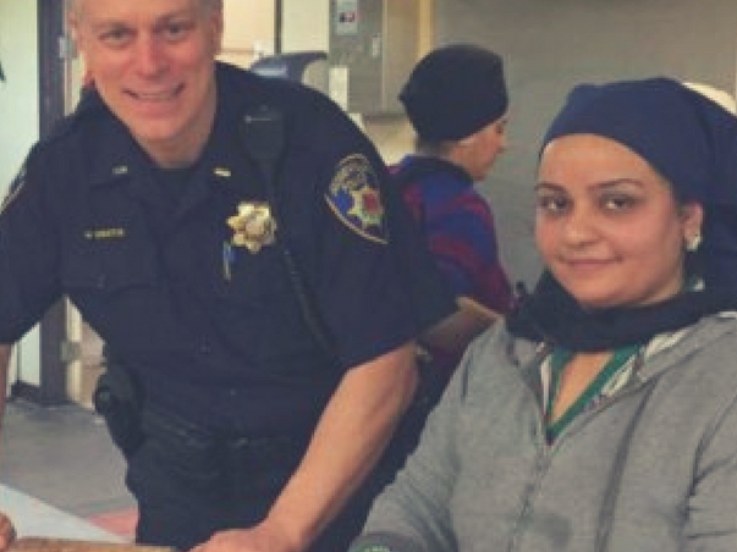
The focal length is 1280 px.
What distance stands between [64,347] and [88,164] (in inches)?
184

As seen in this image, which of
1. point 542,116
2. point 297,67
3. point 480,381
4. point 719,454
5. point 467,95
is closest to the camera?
point 719,454

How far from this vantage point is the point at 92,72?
1.75 meters

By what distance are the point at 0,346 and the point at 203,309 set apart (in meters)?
0.34

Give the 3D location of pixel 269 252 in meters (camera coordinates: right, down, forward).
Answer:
(-0.15, -0.03, 1.88)

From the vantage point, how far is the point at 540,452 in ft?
4.59

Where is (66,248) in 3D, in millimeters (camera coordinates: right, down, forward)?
(-469, -43, 1973)

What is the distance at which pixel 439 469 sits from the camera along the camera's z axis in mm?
1531

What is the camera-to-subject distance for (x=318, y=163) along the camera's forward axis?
1.88 meters

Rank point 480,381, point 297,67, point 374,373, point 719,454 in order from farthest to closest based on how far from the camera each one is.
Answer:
1. point 297,67
2. point 374,373
3. point 480,381
4. point 719,454

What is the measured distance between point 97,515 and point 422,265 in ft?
10.2

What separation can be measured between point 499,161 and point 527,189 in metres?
0.14

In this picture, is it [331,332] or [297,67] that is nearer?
[331,332]

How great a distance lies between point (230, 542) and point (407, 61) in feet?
8.55

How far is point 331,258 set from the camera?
185 cm

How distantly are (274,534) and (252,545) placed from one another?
7 cm

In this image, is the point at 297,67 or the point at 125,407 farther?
the point at 297,67

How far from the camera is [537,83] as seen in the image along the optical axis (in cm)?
362

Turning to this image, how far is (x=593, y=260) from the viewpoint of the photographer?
1.38m

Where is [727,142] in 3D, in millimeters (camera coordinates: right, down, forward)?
(395, -147, 1419)

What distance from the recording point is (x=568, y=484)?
1.36 m

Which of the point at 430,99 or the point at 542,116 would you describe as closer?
the point at 430,99

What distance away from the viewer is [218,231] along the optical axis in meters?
1.90
